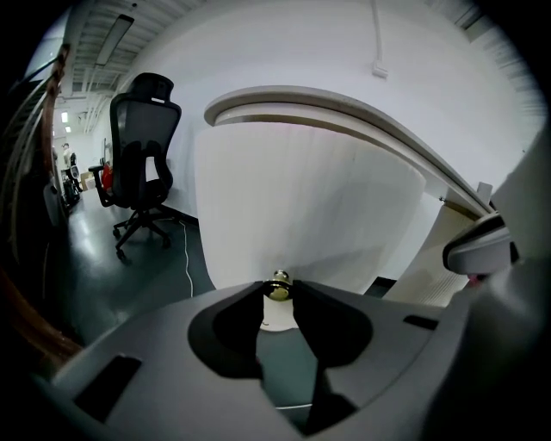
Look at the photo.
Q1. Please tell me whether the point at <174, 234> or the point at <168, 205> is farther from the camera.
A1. The point at <168, 205>

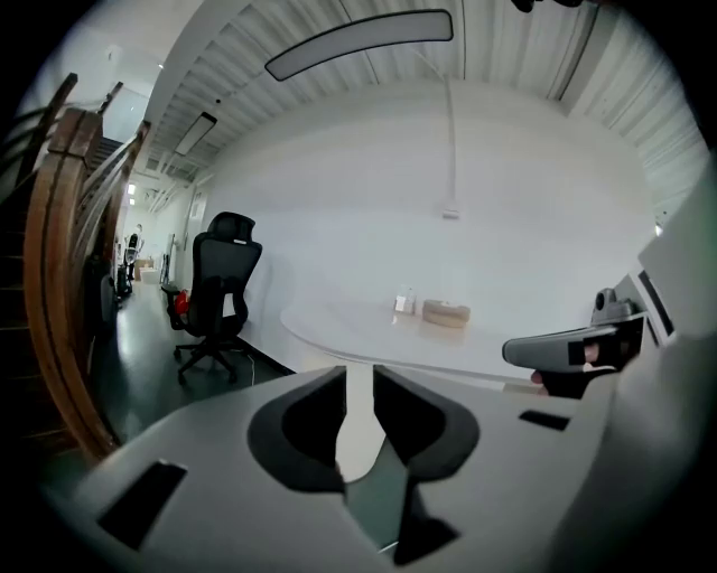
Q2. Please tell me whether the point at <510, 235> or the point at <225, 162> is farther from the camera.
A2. The point at <225, 162>

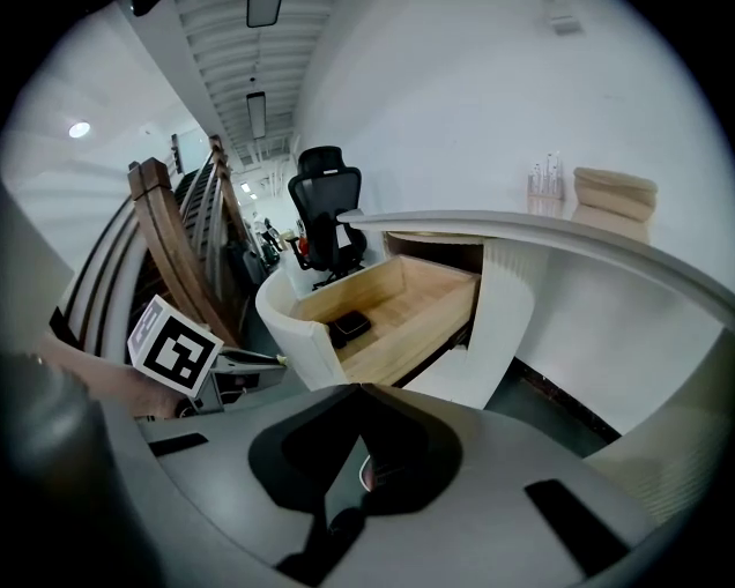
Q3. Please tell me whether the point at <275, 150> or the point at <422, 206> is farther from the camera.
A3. The point at <275, 150>

